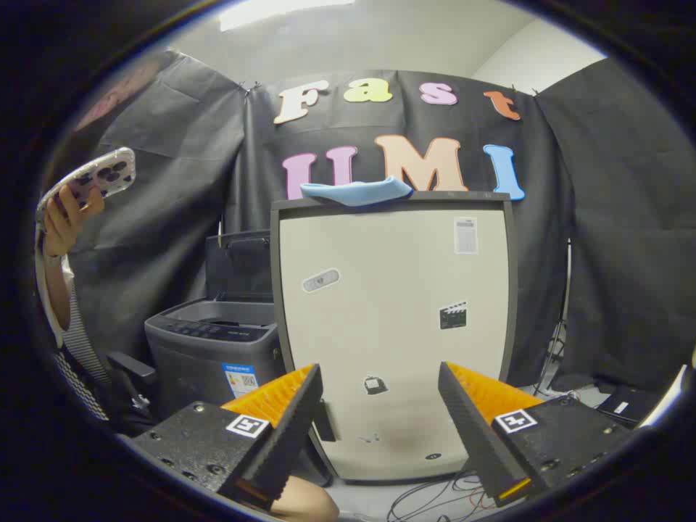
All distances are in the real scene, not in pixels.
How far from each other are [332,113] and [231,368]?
1075mm

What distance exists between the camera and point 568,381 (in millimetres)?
553

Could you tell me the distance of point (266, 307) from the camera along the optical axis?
0.540 meters

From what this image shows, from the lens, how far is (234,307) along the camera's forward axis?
1.870ft

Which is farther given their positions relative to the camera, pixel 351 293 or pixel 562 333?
pixel 562 333

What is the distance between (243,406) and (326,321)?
0.680ft

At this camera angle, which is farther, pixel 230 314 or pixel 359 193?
pixel 230 314

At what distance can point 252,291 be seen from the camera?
26.62 inches

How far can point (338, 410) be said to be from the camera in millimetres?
290

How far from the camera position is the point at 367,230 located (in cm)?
28.6

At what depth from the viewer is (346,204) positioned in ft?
0.905

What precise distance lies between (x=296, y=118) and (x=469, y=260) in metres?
1.031

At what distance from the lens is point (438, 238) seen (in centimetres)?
27.6

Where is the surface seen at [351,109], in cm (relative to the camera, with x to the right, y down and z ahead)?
(-1.7, -75.7, 83.3)

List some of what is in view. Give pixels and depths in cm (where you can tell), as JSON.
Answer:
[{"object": "grey top-loading washing machine", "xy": [214, 355], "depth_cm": 31.0}, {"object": "blue cloth", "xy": [357, 192], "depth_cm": 26.4}, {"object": "phone", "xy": [96, 176]}, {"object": "tall cream fridge-like cabinet", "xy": [394, 326], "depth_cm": 28.4}]

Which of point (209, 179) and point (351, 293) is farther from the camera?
point (209, 179)

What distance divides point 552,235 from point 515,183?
28.7 cm

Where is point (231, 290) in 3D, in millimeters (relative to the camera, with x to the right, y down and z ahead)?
(-373, 101, 687)
